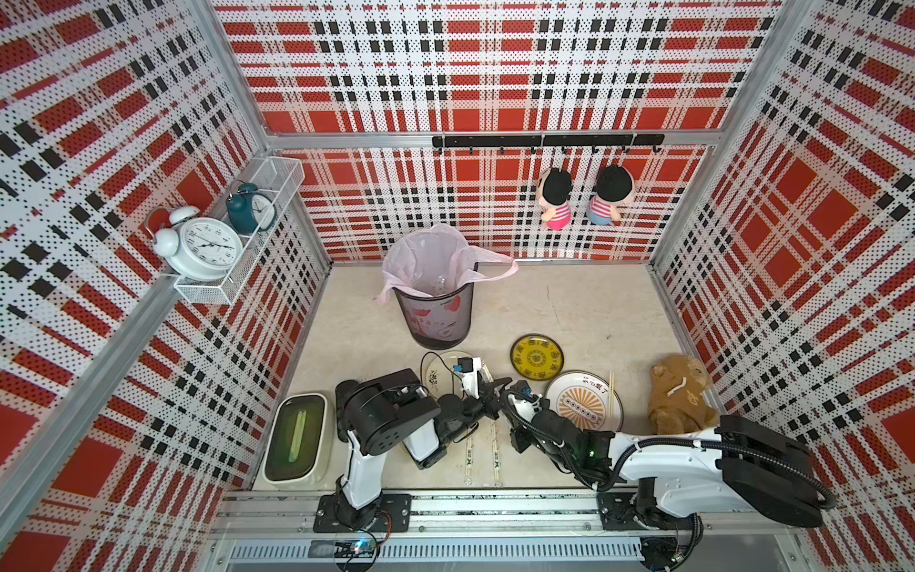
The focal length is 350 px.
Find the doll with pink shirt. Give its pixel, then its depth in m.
(555, 186), 0.962 m
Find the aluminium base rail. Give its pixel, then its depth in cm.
(444, 527), 74.6 cm
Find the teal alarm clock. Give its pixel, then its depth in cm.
(250, 211), 72.2 cm
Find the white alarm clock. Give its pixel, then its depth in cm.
(203, 249), 63.8 cm
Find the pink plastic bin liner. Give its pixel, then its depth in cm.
(438, 260), 98.7 cm
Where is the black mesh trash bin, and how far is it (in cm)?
(436, 322), 89.1 cm
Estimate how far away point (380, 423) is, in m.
0.493
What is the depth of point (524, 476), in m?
0.804
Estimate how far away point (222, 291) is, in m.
0.627
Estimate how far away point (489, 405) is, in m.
0.763
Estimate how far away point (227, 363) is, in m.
0.795
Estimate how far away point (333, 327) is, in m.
1.076
